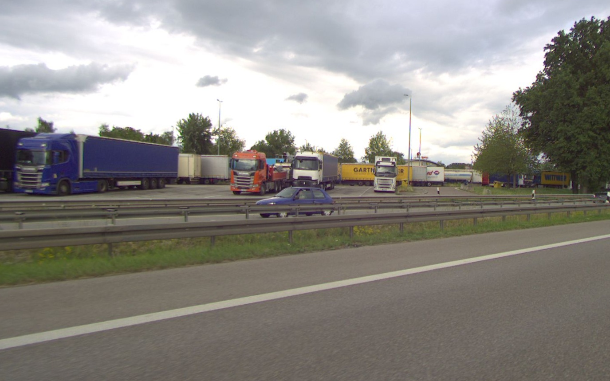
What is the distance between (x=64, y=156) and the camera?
29.5 m

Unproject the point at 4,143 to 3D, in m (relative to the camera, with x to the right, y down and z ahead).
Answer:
(-19.05, -2.85, 29.60)

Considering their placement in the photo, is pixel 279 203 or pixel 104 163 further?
pixel 104 163

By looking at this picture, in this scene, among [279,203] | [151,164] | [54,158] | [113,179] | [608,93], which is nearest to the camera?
[279,203]

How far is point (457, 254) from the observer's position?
945 centimetres

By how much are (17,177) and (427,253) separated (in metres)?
28.2

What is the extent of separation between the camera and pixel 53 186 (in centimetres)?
2888

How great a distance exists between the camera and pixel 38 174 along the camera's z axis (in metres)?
28.4

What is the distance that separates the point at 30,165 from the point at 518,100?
2358 inches

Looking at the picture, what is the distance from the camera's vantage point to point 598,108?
52.9m

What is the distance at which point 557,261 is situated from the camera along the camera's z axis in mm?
8436

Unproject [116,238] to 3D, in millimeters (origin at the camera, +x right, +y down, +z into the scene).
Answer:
(-3316, 819, 8112)

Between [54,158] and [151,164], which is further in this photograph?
[151,164]

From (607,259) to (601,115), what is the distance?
5412 centimetres

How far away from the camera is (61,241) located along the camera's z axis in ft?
25.0

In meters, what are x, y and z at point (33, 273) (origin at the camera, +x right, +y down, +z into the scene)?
(-4.13, 1.23, 7.09)

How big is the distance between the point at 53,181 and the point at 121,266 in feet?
80.6

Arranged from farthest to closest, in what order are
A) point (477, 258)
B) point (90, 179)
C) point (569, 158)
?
point (569, 158) → point (90, 179) → point (477, 258)

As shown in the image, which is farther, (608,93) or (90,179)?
(608,93)

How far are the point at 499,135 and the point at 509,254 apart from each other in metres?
62.5

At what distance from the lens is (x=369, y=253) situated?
9774mm

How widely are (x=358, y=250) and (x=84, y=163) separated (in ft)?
88.6

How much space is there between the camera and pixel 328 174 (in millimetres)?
47316
